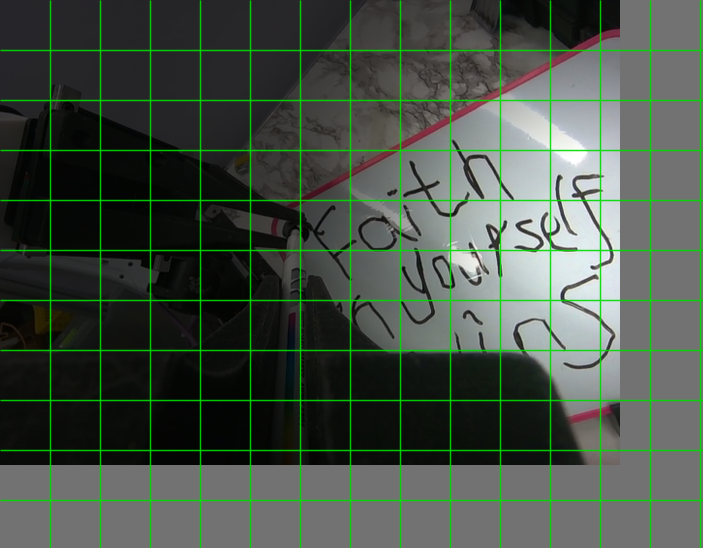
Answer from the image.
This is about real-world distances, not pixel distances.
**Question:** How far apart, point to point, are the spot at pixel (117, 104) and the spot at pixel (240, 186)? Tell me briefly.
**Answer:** The distance is about 504 mm.

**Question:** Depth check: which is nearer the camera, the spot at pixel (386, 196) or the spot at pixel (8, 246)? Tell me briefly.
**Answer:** The spot at pixel (8, 246) sits closer.

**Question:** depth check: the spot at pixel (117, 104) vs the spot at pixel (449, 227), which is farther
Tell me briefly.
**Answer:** The spot at pixel (117, 104), by depth.

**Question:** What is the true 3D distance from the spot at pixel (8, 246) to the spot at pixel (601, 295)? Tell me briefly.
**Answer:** About 396 mm, straight-line.

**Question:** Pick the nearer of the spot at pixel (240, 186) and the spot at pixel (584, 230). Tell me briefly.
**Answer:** Going with the spot at pixel (240, 186).

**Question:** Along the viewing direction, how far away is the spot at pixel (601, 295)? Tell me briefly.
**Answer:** Maybe 303 mm.

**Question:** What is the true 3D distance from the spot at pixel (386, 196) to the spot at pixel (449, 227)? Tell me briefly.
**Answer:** It comes to 63 mm.

